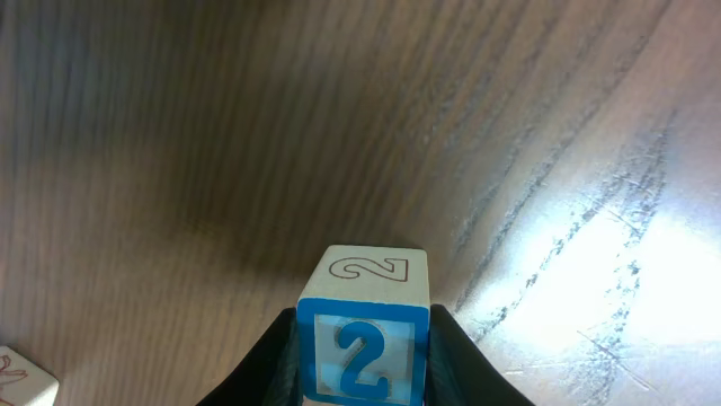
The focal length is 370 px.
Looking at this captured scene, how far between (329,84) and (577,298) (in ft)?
0.297

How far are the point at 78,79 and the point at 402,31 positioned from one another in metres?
0.101

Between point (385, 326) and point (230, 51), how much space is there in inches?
3.28

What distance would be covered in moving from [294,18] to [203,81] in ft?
0.107

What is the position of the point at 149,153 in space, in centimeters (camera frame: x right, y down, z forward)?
(-6.6, -1.5, 11.6)

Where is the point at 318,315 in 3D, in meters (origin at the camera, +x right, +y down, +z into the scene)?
(-0.009, 0.025, 0.080)

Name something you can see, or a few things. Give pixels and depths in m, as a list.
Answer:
- blue block (363, 345): 0.080 m

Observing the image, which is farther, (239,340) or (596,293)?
(239,340)

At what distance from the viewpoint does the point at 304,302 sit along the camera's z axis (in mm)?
80

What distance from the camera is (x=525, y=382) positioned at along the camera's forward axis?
0.112m

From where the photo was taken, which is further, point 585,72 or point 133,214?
point 133,214

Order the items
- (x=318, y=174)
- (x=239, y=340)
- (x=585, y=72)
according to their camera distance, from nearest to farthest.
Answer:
(x=585, y=72)
(x=318, y=174)
(x=239, y=340)

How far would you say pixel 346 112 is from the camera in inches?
3.92

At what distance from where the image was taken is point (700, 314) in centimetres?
9.6

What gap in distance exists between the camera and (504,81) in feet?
0.295

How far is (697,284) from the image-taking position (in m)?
0.094

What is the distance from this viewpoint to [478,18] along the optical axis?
0.286 ft

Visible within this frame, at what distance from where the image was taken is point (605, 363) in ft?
0.344
